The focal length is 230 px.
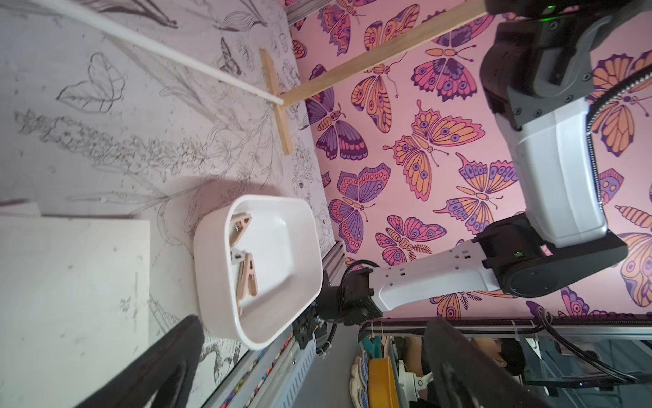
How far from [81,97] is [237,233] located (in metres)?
0.20

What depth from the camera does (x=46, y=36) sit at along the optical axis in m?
0.18

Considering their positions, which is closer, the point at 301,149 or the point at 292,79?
the point at 301,149

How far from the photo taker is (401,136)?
689 mm

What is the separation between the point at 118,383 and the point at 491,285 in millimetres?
422

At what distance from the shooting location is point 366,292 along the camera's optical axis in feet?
1.37

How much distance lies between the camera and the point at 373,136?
71.9 cm

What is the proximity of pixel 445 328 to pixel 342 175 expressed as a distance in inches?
27.48

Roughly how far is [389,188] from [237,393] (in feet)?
1.98

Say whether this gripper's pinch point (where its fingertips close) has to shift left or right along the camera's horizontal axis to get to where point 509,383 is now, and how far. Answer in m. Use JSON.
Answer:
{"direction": "right", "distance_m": 0.052}

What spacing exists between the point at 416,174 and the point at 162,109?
0.64 m

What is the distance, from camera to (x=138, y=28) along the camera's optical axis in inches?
10.21

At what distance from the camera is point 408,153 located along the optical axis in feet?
2.26

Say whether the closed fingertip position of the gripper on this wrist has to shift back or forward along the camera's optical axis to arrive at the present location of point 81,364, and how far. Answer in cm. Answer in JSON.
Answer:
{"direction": "forward", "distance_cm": 7.2}

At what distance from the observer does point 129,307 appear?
7.87 inches

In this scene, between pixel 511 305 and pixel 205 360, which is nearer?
pixel 205 360

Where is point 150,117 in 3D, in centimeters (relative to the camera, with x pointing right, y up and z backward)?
(-18.2, 8.5, -25.3)

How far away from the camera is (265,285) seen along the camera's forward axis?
1.228ft

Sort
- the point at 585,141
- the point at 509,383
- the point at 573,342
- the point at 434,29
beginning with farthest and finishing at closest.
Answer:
the point at 573,342 > the point at 434,29 > the point at 585,141 > the point at 509,383

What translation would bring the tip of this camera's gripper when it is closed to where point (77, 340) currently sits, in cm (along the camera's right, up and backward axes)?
(-17.5, -4.7, -7.3)

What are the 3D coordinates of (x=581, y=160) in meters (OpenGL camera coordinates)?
(0.268, 0.037, -0.230)

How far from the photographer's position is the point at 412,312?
737 mm

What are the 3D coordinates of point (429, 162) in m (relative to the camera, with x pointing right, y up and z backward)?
(0.334, 0.104, -0.670)

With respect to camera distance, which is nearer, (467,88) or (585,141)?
(585,141)

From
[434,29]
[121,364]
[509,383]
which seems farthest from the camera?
[434,29]

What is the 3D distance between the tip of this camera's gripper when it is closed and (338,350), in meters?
0.57

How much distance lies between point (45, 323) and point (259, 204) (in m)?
0.22
